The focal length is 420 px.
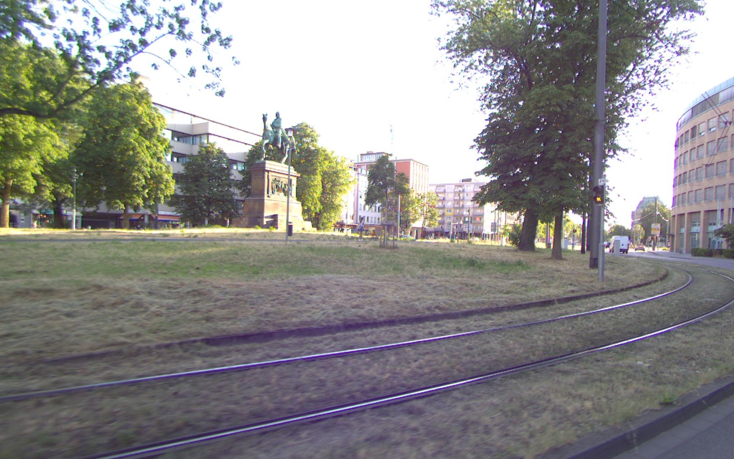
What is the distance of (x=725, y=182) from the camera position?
6352 cm

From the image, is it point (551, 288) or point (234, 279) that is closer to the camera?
point (234, 279)

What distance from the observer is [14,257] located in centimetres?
971

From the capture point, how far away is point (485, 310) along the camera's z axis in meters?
7.99

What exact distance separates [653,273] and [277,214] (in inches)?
1122

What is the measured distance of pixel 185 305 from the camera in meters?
6.29

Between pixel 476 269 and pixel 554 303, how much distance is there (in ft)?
13.2

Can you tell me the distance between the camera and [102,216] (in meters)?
79.0

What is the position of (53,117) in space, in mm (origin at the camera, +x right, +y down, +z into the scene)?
(-9678, -3336, 13003)

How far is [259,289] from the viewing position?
7.62m

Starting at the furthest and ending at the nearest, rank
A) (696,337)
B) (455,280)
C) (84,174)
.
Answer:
(84,174) → (455,280) → (696,337)

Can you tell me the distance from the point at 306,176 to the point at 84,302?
171ft

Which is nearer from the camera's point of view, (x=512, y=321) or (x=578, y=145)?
(x=512, y=321)

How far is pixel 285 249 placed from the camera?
15.4 m

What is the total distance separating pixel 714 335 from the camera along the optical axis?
6381mm

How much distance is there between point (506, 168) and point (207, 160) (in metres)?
52.2

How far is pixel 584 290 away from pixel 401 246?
34.4 ft

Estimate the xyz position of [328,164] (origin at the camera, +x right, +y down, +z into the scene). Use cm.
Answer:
(-651, -1062, 7159)

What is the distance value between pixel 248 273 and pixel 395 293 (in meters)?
3.24

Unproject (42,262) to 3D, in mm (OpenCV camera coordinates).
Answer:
(-7153, 708, 9212)

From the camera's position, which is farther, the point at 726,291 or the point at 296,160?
the point at 296,160

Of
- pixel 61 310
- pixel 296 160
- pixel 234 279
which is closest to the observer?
pixel 61 310

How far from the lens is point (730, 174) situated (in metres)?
62.4
